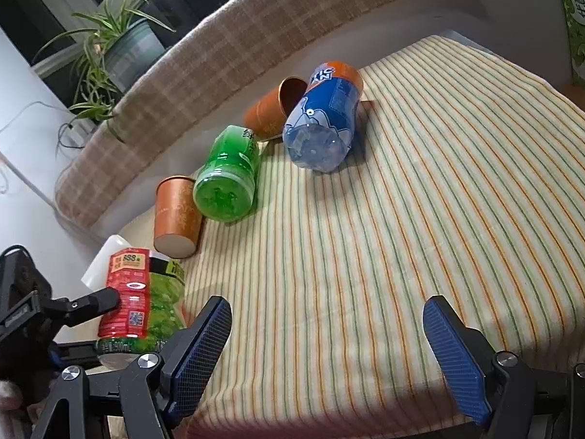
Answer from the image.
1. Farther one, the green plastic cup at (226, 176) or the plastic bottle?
The green plastic cup.
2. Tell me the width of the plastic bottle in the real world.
~5.7 centimeters.
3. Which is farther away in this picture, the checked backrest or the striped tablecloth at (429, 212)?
The checked backrest.
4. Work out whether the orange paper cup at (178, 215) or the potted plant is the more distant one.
The potted plant.
